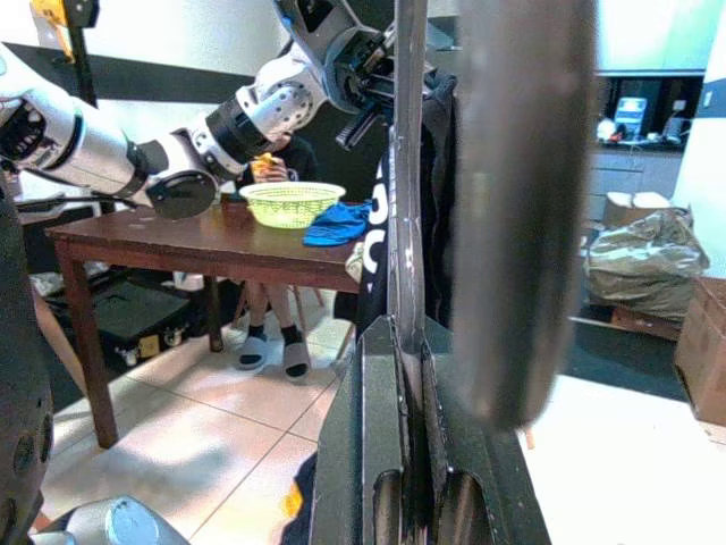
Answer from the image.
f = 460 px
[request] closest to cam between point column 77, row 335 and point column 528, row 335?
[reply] Point column 528, row 335
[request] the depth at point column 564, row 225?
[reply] Around 6.0 centimetres
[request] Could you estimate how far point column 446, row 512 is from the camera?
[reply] Around 6.5 centimetres
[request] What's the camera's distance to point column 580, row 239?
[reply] Around 6.3 centimetres
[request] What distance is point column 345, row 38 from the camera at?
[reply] Around 31.6 centimetres
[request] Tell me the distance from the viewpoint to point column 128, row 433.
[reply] Around 124.5 centimetres
